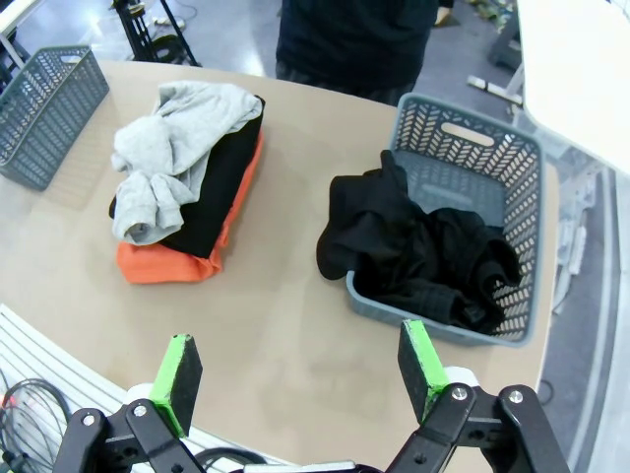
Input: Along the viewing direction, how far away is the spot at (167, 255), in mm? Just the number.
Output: 466
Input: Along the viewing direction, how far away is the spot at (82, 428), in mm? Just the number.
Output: 75
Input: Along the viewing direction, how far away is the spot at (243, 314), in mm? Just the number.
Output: 484
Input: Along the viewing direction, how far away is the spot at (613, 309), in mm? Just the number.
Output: 1306
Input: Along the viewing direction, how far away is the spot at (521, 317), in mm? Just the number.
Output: 373
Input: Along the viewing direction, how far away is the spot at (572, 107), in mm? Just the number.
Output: 632
